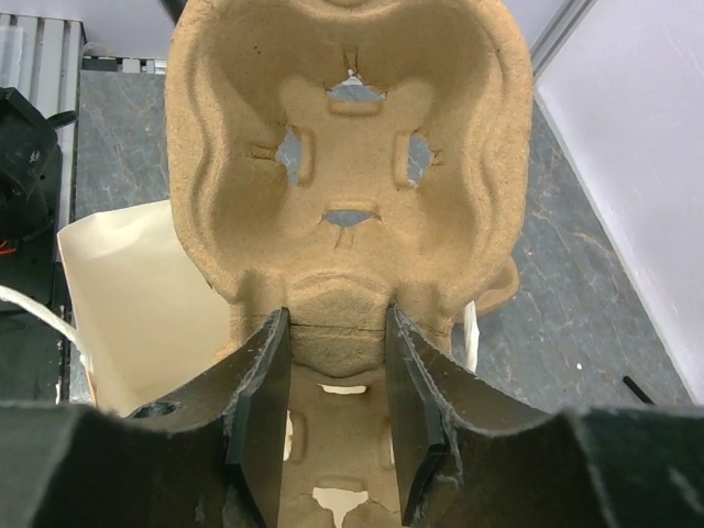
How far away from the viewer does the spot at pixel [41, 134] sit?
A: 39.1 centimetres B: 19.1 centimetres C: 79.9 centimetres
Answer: A
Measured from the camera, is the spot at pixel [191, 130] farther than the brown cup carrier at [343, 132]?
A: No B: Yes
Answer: A
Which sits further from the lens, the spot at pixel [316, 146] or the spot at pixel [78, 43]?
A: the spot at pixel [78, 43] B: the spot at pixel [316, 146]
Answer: A
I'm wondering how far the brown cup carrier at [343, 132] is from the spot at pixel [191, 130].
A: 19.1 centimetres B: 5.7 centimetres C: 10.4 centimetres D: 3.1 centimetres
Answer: B
